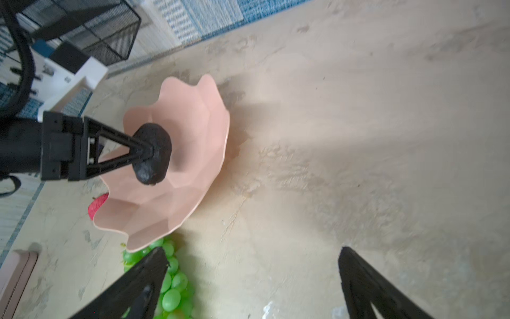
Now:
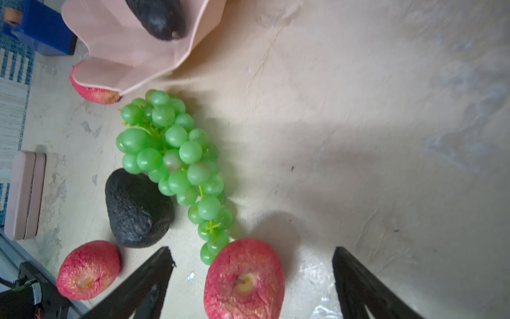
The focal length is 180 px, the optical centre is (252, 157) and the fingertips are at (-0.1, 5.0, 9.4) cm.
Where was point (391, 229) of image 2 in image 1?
out of view
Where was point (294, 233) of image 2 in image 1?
out of view
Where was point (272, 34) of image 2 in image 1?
[240, 200]
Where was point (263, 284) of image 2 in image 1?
out of view
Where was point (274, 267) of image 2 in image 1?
out of view
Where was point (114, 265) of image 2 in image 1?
out of view
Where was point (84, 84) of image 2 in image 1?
[100, 228]
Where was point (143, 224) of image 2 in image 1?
out of view
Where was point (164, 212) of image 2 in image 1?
out of view
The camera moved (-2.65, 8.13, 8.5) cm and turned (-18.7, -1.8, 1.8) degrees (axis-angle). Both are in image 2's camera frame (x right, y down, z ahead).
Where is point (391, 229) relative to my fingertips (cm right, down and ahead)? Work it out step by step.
In image 1: out of view, so can't triangulate
Estimated depth ≈ 11.8 cm
Right of the camera ≈ 9.2 cm
Down from the camera ≈ 4.5 cm
Offset = (right, down, depth) - fingertips = (9.2, 4.5, 11.8) - (-0.1, 5.0, 9.4) = (9.3, -0.5, 2.4) cm
Between the fingers? no
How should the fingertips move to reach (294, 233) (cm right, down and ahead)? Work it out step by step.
In image 1: out of view, so can't triangulate
Estimated depth ≈ 14.5 cm
Right of the camera ≈ 3.5 cm
Down from the camera ≈ 5.7 cm
Offset = (right, down, depth) - fingertips = (3.5, 5.7, 14.5) - (-0.1, 5.0, 9.4) = (3.6, 0.7, 5.1) cm
Between the fingers? no
